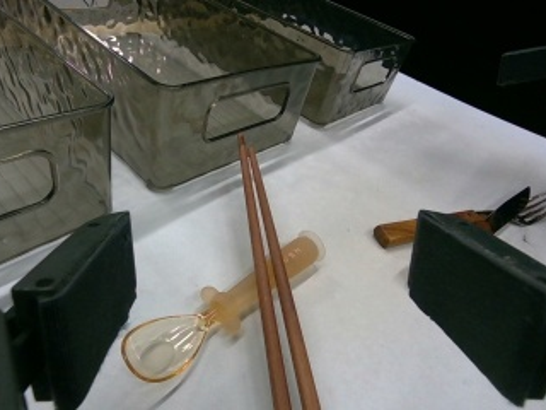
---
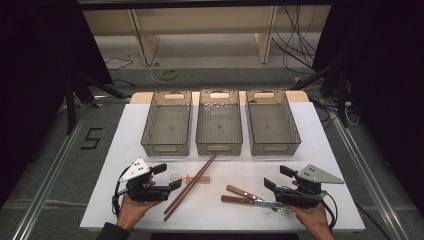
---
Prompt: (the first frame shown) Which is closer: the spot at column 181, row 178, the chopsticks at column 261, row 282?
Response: The chopsticks at column 261, row 282

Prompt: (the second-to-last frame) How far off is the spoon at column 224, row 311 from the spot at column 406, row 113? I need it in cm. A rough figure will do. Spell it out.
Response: Thirty-eight centimetres

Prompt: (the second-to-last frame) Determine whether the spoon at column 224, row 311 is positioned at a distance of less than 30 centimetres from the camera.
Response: Yes

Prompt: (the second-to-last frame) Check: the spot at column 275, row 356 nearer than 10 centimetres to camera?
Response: No

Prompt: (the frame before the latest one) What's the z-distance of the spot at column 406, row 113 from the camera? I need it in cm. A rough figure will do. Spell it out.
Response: Forty-six centimetres

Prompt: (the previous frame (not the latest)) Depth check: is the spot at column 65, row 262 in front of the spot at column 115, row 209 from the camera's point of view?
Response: Yes

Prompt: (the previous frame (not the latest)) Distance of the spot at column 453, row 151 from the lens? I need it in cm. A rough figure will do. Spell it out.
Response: Forty-one centimetres

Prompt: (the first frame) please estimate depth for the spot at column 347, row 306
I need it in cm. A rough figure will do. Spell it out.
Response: Twenty-two centimetres

